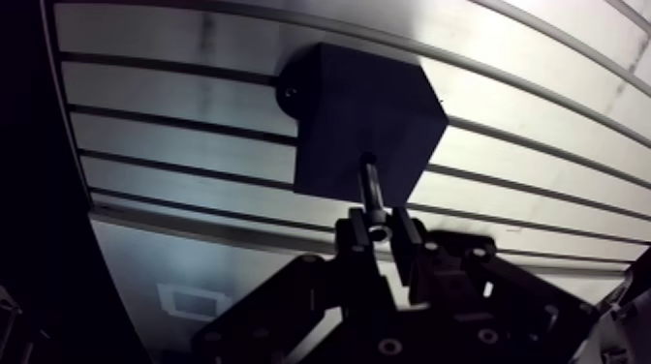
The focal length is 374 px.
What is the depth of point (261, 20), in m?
0.223
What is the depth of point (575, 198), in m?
0.342
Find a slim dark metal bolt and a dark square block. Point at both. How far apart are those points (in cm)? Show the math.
Slim dark metal bolt: at (370, 188), depth ≈ 19.1 cm
Dark square block: at (359, 116), depth ≈ 19.5 cm
Gap across the image ≈ 3.9 cm
Depth gap = 19.5 − 19.1 = 0.4 cm
Total distance = √(gap across the image² + depth gap²) = √(3.9² + 0.4²) = 3.9 cm
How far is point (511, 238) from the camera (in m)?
0.382
